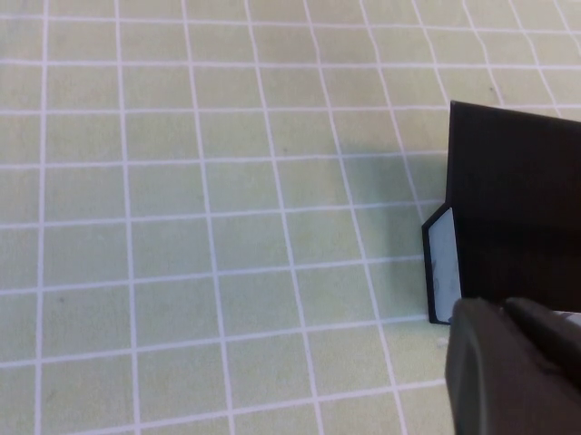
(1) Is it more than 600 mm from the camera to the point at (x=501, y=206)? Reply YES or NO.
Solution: NO
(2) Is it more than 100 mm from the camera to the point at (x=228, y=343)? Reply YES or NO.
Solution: YES
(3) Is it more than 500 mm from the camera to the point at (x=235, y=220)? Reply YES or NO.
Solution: NO
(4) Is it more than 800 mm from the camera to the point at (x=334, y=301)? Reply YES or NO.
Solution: NO
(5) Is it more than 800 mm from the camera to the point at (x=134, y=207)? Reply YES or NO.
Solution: NO
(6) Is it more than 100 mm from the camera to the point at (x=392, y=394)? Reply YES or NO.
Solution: YES
